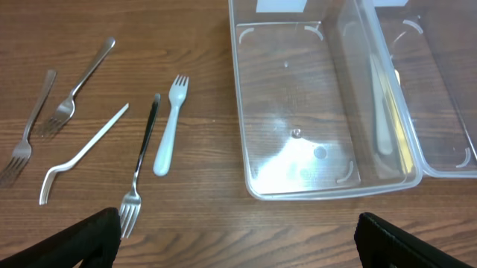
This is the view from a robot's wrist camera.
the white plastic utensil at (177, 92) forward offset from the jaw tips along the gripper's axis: 0.282 m
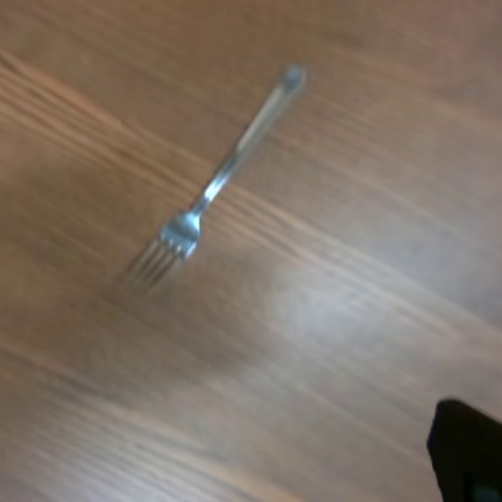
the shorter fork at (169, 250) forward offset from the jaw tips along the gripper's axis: 0.198 m
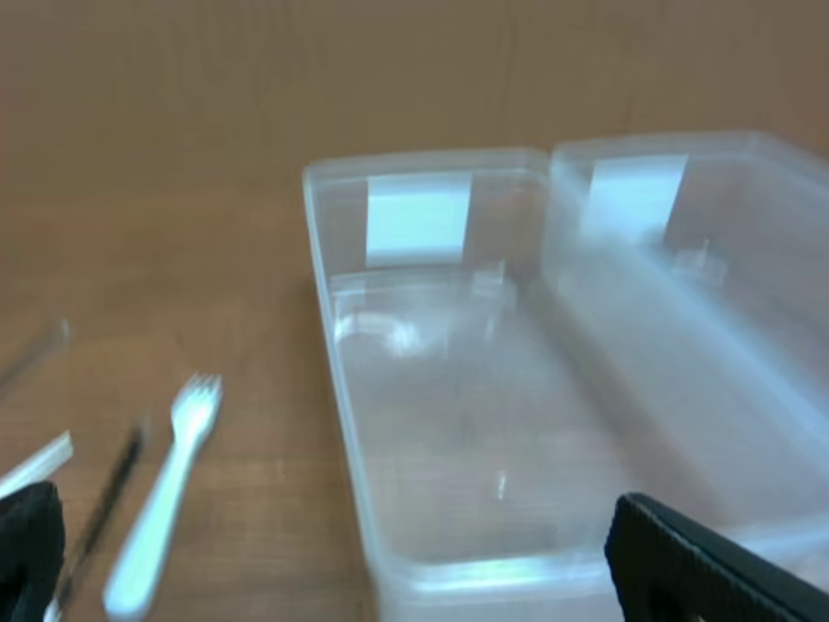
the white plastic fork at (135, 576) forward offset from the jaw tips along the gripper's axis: 0.114 m
